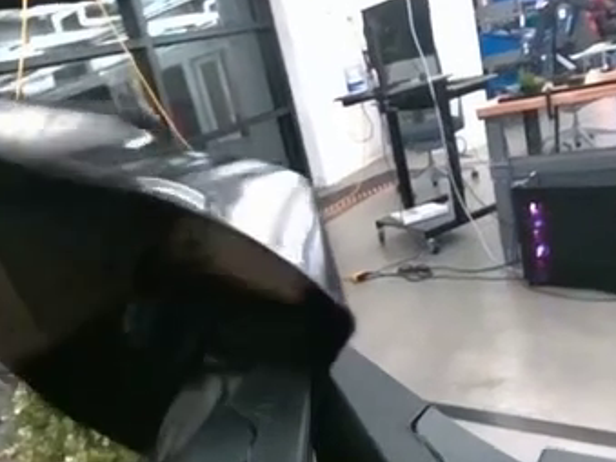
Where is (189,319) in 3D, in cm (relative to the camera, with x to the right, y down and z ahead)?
(-2.6, 2.0, 12.9)

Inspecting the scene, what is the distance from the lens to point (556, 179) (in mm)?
2706

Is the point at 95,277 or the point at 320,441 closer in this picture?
the point at 320,441

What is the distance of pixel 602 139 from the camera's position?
3.117 meters

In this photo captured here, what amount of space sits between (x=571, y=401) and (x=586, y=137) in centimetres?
170.0

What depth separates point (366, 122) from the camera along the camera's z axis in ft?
17.346

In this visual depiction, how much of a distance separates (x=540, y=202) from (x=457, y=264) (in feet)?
2.270

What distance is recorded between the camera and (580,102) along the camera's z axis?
2813 millimetres

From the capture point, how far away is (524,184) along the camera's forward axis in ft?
9.047

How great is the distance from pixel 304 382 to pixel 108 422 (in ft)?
0.254

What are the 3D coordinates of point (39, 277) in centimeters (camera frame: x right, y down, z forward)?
(-5.5, 1.0, 11.6)

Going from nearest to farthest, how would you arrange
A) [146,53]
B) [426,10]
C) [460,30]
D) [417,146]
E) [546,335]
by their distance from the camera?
[546,335]
[426,10]
[417,146]
[146,53]
[460,30]

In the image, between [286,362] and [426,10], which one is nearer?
[286,362]

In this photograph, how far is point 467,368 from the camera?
2.312 metres

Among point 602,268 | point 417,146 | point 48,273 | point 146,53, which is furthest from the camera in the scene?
point 146,53

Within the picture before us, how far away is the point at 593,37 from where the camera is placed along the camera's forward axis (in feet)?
10.329

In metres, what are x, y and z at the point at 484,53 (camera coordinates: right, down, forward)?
(1.231, -1.245, 4.317)

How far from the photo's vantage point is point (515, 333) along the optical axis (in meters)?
2.491

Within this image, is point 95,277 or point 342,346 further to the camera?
point 95,277

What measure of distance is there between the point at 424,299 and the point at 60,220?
297.4 centimetres

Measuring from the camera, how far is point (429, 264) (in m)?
3.399

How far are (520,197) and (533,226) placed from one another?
146mm

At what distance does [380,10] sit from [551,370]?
2.101 m
